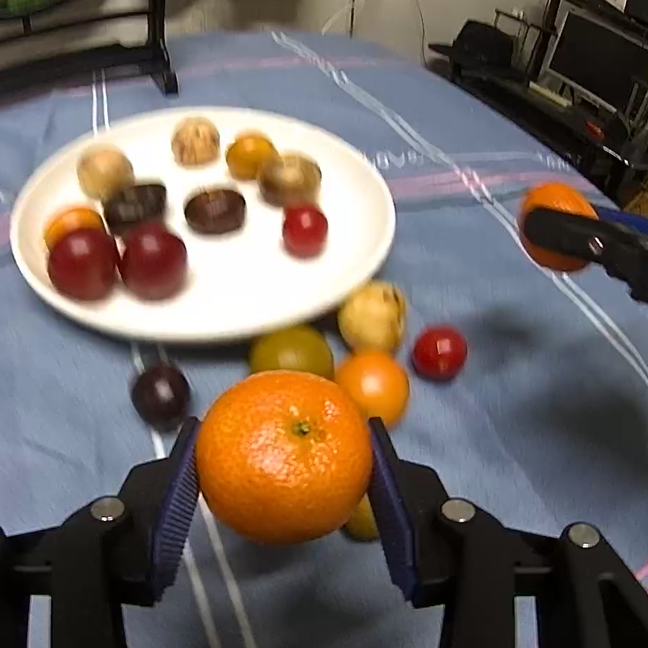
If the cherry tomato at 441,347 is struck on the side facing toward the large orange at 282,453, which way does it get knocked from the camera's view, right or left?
right

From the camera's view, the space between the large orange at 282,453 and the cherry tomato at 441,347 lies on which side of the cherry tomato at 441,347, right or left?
left

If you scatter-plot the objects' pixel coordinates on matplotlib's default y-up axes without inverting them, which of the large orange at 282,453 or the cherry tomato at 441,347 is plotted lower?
the cherry tomato

